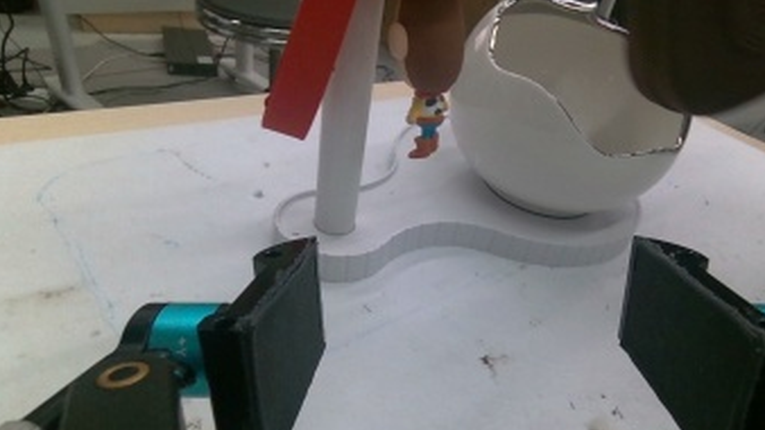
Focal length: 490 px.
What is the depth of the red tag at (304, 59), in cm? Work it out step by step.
True span ≈ 1.7 cm
Endpoints: (283, 52), (332, 70)
Span in the image = √((332 − 283)² + (70 − 52)²) = 52 px
Distance from the camera = focal length × true span ÷ span in the image = 490 × 1.7 ÷ 52 = 16.0 cm
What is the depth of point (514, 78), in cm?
23.0
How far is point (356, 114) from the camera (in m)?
0.20
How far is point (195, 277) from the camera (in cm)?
21.5
